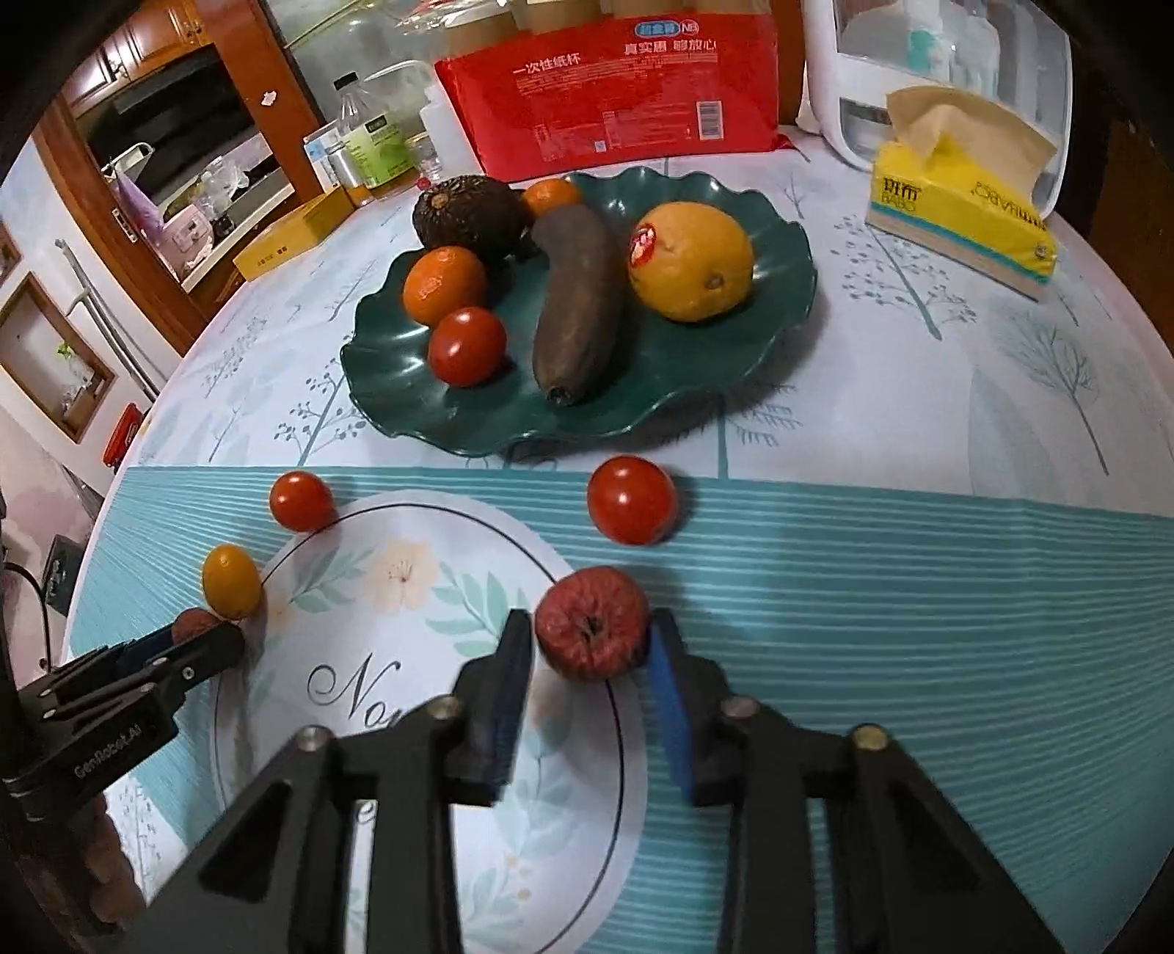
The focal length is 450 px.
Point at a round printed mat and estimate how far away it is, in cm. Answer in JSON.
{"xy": [410, 602], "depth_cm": 15.0}
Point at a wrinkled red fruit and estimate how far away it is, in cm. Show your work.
Position in the image: (591, 623)
Edges: (538, 643), (650, 606)
Apparent span = √((650 − 538)² + (643 − 606)²) = 118 px
True span ≈ 3.1 cm
Distance from the camera = focal length × true span / apparent span = 450 × 3.1 / 118 = 11.8 cm
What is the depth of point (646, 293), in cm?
16.5
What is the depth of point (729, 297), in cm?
16.2
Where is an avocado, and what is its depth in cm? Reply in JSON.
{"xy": [469, 213], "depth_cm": 19.4}
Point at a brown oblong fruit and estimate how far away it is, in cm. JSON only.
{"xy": [580, 301], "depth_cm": 15.6}
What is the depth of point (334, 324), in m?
0.27
